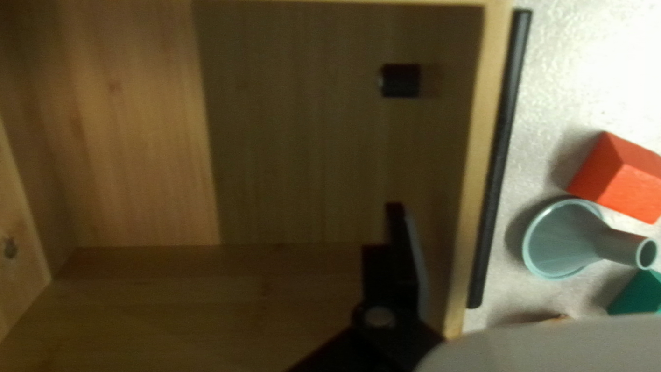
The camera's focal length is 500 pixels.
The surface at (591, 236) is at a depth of 10.7 inches.
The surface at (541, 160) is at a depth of 11.0 inches.
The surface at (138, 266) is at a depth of 10.5 inches.
